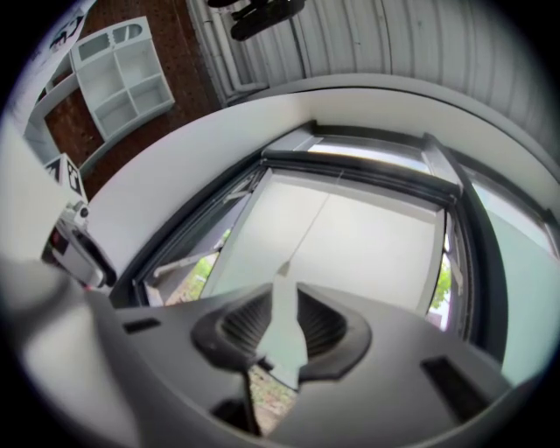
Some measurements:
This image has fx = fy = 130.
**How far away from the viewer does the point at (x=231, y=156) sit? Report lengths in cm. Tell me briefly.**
Estimated at 56.6 centimeters.

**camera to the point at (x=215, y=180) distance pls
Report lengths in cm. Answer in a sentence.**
I'd estimate 52.2 centimeters.

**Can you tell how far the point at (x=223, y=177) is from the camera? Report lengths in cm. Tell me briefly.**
Roughly 53.3 centimeters.

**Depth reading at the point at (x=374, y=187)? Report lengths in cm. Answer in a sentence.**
I'd say 41.6 centimeters.

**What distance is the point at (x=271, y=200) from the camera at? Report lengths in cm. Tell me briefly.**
63.9 centimeters from the camera.

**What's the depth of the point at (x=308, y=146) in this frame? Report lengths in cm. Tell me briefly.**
Close to 101.9 centimeters.

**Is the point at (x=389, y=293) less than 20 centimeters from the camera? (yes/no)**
No.

